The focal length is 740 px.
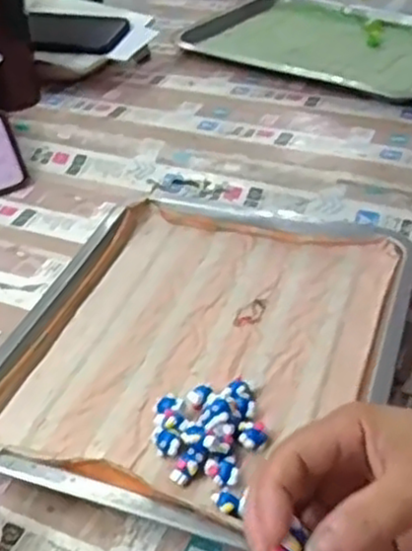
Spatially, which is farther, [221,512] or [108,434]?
[108,434]

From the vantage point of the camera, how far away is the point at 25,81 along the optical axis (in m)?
0.807

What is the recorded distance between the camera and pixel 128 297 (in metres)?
0.589

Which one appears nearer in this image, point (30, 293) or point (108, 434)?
point (108, 434)

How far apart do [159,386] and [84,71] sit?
17.40 inches

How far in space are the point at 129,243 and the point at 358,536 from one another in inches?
15.12

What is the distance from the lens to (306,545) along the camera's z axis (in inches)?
12.18

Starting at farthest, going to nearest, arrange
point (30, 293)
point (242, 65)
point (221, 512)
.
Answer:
point (242, 65) → point (30, 293) → point (221, 512)

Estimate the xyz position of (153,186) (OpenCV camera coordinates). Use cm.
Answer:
(-5.1, -8.6, 70.7)

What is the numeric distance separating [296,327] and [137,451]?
155 millimetres

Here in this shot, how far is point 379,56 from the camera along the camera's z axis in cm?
86.2

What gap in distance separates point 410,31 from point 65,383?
0.627 meters

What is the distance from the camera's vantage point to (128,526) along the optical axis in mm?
428

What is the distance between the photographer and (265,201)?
2.216 ft

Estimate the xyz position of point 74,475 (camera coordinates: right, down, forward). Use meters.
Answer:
(-0.076, 0.115, 0.430)

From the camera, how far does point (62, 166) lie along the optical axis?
0.737 meters

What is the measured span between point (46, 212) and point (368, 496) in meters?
0.456

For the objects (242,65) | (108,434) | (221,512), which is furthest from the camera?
(242,65)

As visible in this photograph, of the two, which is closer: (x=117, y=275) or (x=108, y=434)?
(x=108, y=434)

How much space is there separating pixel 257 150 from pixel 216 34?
311mm

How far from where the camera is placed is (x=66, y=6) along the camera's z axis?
86.9 cm

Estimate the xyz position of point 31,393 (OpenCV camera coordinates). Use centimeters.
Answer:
(-12.1, 8.1, 50.9)

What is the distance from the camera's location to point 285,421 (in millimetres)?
479
